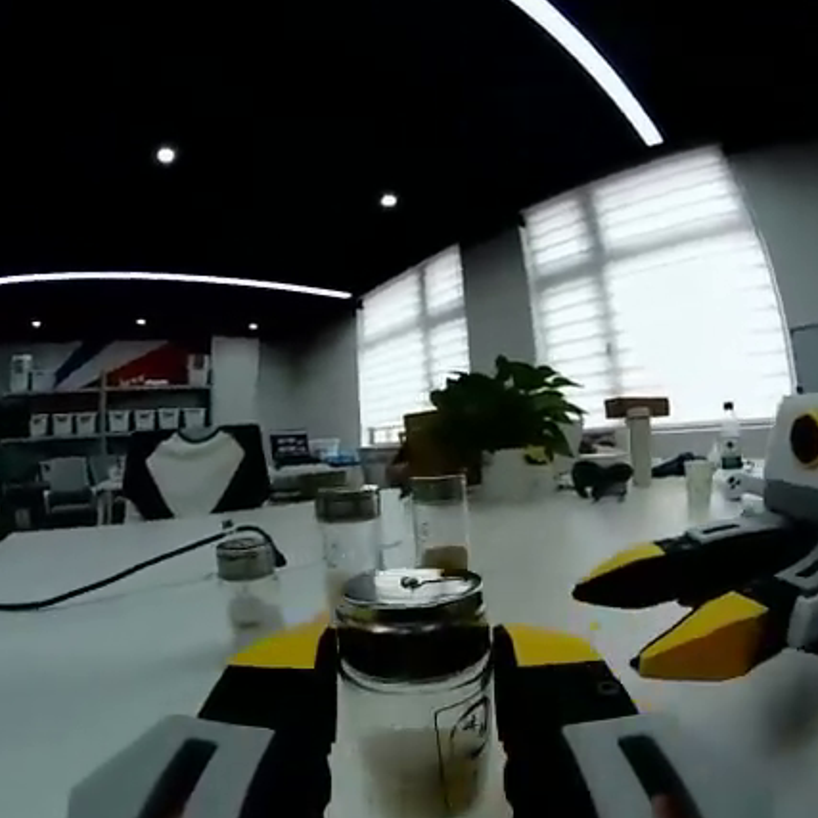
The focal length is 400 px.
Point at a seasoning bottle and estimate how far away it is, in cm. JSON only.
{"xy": [246, 558], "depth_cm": 26.4}
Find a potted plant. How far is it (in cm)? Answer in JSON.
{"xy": [502, 420], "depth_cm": 97.3}
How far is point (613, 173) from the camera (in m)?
2.08
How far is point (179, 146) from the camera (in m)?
1.77
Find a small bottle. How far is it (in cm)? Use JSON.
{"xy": [441, 512], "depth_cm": 38.3}
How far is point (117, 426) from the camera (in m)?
3.70
